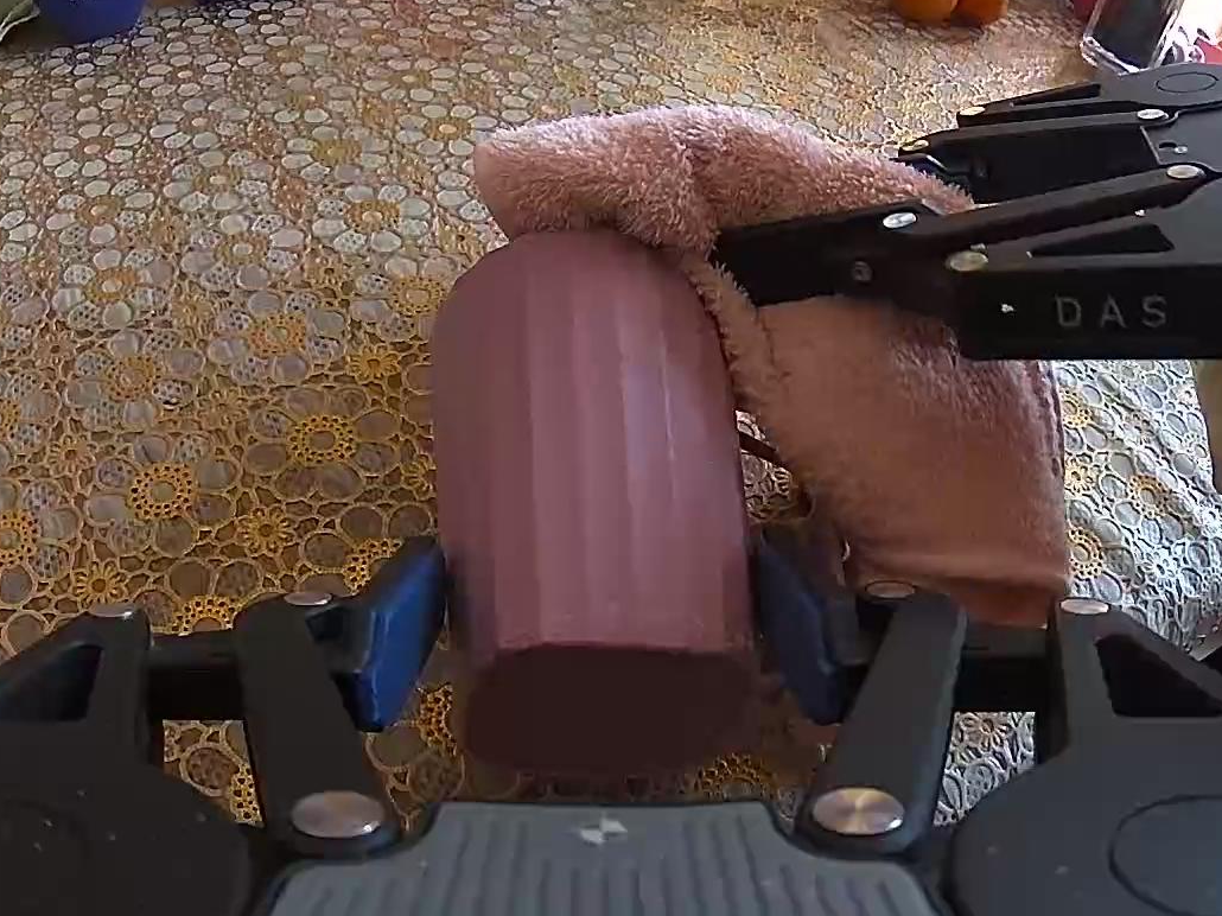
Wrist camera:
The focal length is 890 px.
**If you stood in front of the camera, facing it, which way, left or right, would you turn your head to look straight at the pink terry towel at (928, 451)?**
Left

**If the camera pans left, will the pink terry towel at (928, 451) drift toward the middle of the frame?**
No

